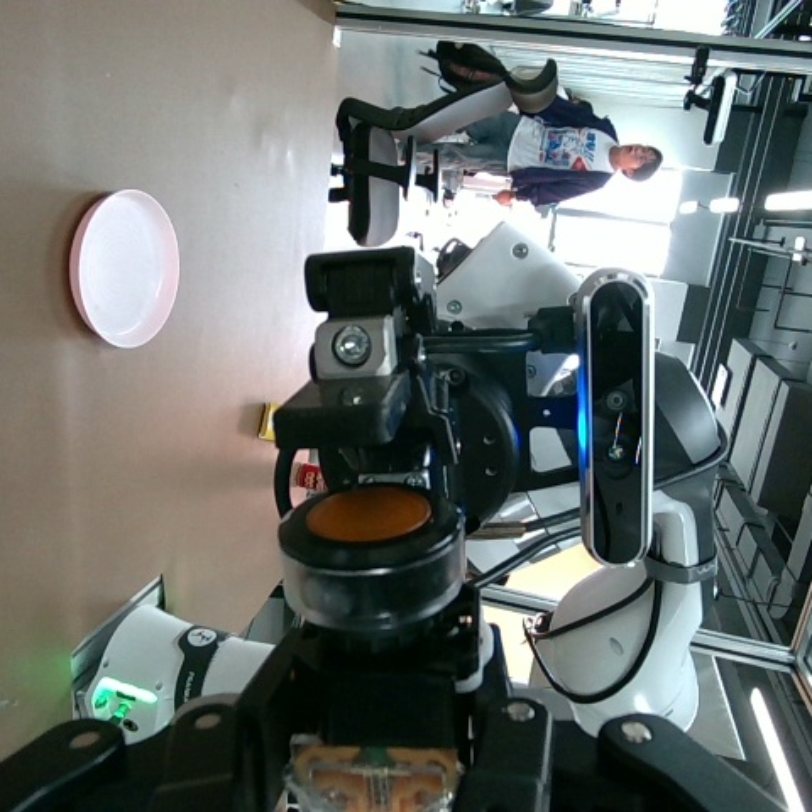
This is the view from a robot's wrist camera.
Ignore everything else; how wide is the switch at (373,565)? 3.8 cm
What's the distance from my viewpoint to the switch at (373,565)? 13.0 cm
